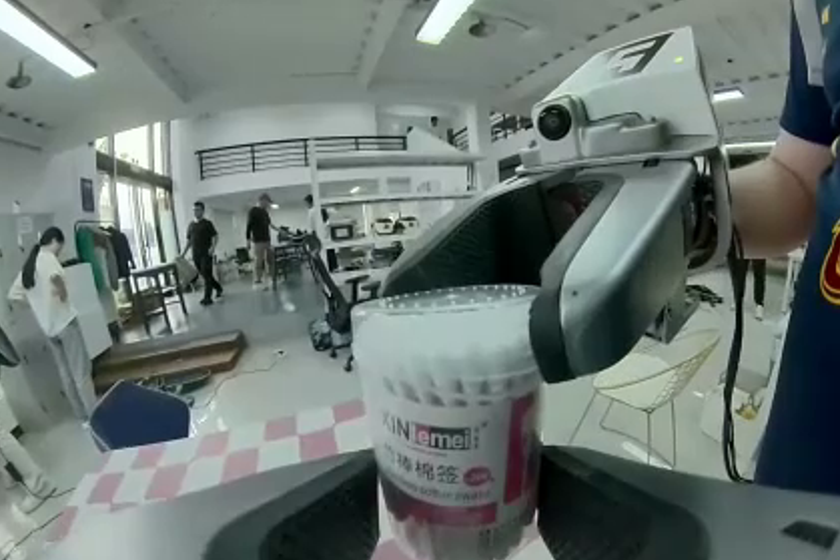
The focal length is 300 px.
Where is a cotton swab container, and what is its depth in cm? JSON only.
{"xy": [448, 368], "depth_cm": 6.4}
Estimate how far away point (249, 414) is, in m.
1.843
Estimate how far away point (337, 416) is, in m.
0.550
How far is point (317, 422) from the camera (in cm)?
53.0
